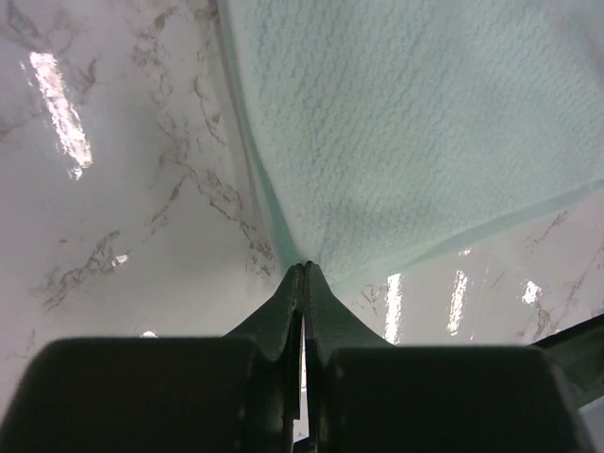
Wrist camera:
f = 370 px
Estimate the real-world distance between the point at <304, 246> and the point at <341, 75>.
roughly 7.1 cm
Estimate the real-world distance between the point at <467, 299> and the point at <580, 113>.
roughly 11.9 cm
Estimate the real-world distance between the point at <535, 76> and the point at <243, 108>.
roughly 13.6 cm
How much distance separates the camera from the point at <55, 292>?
roughly 13.6 cm
